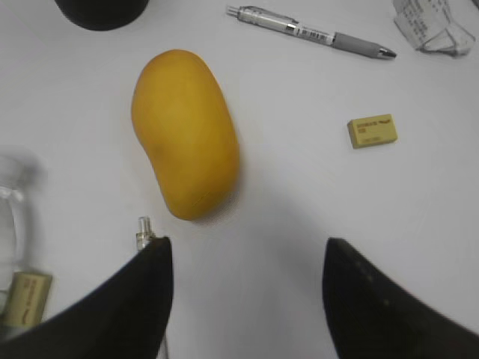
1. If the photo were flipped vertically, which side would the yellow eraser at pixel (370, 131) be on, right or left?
right
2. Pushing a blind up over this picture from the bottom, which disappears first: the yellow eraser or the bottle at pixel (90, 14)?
the yellow eraser
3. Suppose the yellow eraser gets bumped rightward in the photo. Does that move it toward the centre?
no
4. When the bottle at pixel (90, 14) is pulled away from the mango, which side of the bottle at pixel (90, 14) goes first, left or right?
left
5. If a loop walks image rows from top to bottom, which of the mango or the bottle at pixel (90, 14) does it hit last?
the mango
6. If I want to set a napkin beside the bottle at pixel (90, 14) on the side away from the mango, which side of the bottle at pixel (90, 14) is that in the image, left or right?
left
